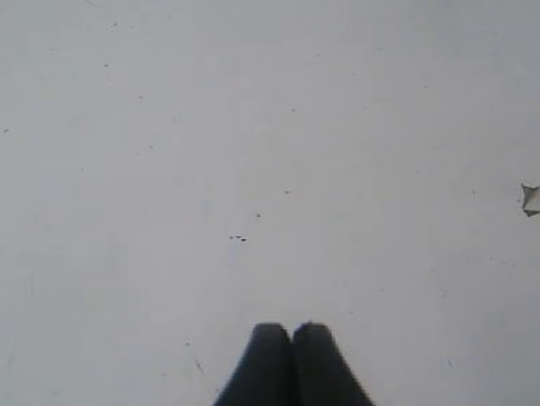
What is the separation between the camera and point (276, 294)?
288 mm

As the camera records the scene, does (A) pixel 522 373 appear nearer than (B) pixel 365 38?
Yes

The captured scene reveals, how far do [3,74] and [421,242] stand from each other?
33.3 centimetres

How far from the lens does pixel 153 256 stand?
0.321 meters

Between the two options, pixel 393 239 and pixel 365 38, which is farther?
pixel 365 38

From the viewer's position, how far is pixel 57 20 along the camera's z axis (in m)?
0.523

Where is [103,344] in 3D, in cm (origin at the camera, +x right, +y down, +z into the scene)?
(-7.0, 5.9, 29.1)

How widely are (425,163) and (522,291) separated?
0.276ft

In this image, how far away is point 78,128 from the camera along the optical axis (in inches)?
16.26

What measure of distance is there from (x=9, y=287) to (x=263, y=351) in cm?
25.7

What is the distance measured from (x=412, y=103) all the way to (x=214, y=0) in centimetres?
19.7

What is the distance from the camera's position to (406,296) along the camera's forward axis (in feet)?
0.891

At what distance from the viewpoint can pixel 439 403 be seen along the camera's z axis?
0.778ft

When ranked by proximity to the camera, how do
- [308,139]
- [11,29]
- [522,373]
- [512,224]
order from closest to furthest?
[522,373], [512,224], [308,139], [11,29]

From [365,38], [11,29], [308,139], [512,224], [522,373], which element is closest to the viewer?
[522,373]

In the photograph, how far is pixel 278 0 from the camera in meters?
0.468

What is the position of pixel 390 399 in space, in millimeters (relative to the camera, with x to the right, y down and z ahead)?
(43, 69, 242)

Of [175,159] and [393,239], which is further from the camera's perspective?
[175,159]

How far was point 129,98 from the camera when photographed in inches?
16.67

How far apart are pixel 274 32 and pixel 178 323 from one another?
223 mm

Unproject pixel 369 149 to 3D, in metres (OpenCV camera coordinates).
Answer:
(0.050, -0.027, 0.339)

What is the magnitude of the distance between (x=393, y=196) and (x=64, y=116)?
0.221 m

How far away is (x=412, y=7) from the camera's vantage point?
1.386ft
